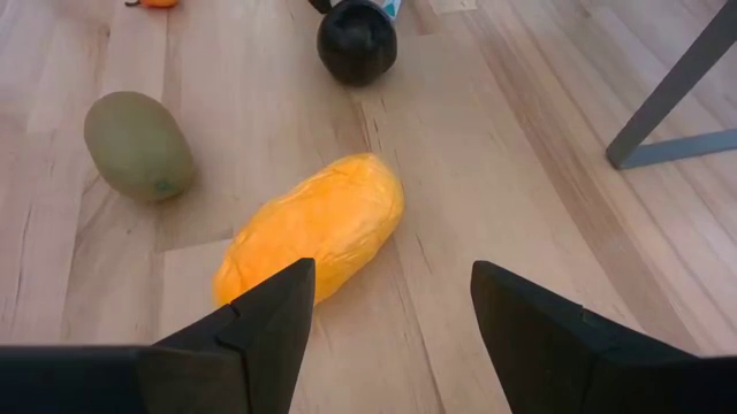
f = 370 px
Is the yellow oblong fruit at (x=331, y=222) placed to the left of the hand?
yep
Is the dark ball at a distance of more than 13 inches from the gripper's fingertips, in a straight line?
nope
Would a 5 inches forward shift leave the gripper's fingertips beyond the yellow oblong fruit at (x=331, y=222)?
yep
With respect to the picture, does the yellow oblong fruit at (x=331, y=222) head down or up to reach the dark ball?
up
